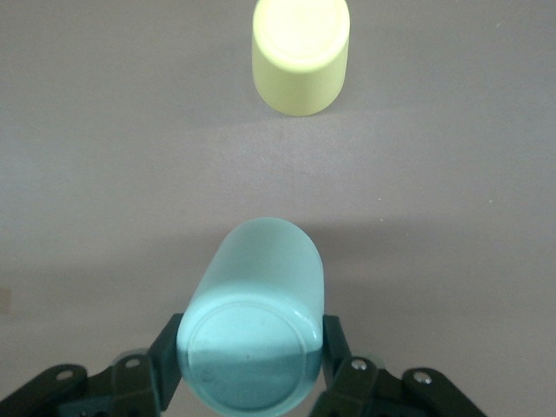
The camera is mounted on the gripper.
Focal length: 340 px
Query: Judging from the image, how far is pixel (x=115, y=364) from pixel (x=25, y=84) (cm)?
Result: around 28.7 centimetres
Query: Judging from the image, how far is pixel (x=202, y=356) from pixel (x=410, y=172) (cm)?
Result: around 21.8 centimetres
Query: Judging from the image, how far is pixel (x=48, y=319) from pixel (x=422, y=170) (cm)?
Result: around 35.1 centimetres
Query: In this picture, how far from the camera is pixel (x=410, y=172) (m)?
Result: around 0.272 metres
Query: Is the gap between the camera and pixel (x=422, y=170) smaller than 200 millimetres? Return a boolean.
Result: false
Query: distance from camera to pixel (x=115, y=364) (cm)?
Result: around 11.4 centimetres
